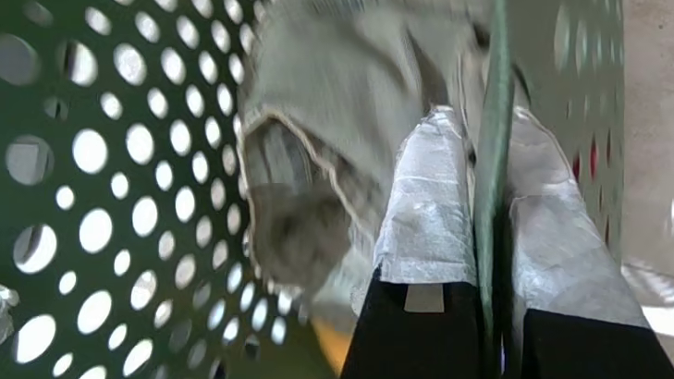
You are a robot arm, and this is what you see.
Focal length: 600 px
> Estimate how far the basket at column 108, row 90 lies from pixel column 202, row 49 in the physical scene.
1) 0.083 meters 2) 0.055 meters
2
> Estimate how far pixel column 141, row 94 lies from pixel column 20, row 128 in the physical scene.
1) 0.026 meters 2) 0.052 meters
2
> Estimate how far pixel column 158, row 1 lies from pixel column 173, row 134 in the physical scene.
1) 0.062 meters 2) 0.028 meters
1
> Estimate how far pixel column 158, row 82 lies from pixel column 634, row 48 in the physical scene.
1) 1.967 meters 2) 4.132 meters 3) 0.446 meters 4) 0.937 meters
3
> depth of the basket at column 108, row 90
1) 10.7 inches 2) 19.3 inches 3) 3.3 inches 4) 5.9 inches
1
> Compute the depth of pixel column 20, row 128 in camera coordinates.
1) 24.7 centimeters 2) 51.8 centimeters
1
